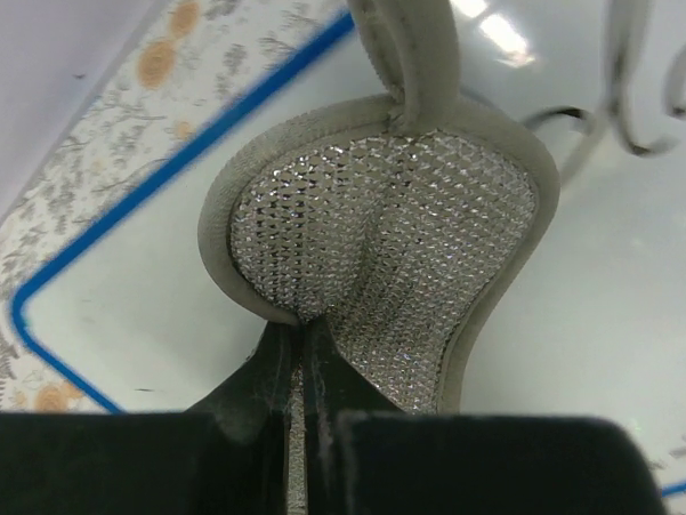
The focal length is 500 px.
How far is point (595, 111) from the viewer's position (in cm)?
12.4

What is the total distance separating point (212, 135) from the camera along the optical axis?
0.127 metres

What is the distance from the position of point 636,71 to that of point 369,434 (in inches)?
4.75

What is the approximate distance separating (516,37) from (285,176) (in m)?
0.061

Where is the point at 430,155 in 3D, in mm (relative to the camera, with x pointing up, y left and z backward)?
(23, -20, -114)

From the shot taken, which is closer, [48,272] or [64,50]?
[48,272]

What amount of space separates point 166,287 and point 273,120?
64 millimetres

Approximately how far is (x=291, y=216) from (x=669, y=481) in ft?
0.624

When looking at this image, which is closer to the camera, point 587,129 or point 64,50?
point 587,129

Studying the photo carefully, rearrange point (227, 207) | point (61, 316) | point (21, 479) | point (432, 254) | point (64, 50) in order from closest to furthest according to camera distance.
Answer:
point (21, 479) → point (227, 207) → point (432, 254) → point (61, 316) → point (64, 50)

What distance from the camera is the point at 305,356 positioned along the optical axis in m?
0.110

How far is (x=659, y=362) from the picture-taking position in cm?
16.8

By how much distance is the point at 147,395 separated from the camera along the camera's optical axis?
17.6cm

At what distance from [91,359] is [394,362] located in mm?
105

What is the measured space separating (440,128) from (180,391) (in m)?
0.128

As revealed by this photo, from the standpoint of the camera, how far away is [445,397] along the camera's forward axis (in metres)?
0.163

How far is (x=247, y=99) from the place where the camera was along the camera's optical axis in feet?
0.403

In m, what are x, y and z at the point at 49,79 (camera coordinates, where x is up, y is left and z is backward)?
(0.148, 0.243, -0.390)

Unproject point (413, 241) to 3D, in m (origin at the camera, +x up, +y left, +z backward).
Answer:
(0.004, -0.018, -0.128)

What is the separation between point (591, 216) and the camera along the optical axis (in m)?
0.139

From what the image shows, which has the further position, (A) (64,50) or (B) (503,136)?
(A) (64,50)

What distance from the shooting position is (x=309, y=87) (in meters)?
0.120

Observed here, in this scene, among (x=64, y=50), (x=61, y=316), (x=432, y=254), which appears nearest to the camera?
(x=432, y=254)
